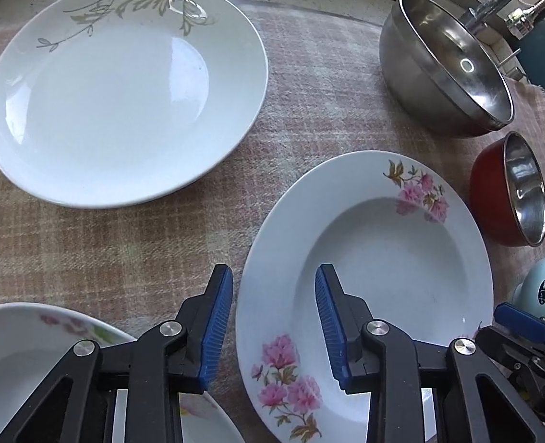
Query: I need to know which is nearer the camera, the spot at (x=494, y=184) or the spot at (x=137, y=270).
Result: the spot at (x=137, y=270)
Query: Does the spot at (x=447, y=356) appear closer to the camera than the spot at (x=149, y=124) in this picture? Write 1 for yes and 0 for no.
Result: 1
Query: Work out which of the spot at (x=192, y=21) and the spot at (x=520, y=137) is closer to the camera.
Result: the spot at (x=192, y=21)
Query: Depth of the spot at (x=319, y=415) from the viewer in centimetres?
Result: about 13.1 centimeters
Query: What is the true 3D distance from the spot at (x=447, y=356) to the spot at (x=149, y=124) in centimetres?
Result: about 18.0 centimeters
